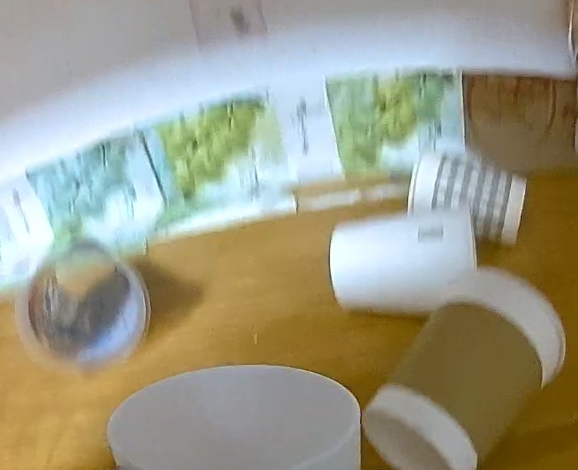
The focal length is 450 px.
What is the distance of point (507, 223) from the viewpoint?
0.996 ft

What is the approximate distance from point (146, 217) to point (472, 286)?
1.316 ft

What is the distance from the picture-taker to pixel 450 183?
31.6 cm

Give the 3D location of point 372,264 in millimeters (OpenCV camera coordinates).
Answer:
(47, 16, 253)

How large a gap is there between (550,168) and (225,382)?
48.3 cm

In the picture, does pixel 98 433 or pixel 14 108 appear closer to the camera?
pixel 98 433

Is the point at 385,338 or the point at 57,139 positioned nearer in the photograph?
the point at 385,338

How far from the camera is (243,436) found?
0.086m

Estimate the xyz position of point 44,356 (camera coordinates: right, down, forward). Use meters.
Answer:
(-0.166, 0.075, 0.266)

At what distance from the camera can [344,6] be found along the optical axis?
1.430 ft

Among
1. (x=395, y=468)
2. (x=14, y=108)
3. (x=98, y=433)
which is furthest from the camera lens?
(x=14, y=108)

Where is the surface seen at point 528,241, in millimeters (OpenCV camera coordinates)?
(194, -6, 332)

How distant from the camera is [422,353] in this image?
17.2cm

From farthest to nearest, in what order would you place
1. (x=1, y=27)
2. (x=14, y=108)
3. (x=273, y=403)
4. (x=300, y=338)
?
(x=14, y=108)
(x=1, y=27)
(x=300, y=338)
(x=273, y=403)

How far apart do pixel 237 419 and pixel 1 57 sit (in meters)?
0.523

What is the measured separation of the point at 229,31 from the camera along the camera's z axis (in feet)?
1.455

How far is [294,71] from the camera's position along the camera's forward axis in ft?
1.535

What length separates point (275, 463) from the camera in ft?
0.251

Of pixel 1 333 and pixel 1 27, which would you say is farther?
pixel 1 27

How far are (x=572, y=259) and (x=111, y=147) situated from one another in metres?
0.471

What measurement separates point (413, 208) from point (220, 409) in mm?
262

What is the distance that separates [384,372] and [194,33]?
38.7 centimetres

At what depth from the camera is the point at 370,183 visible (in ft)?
1.538
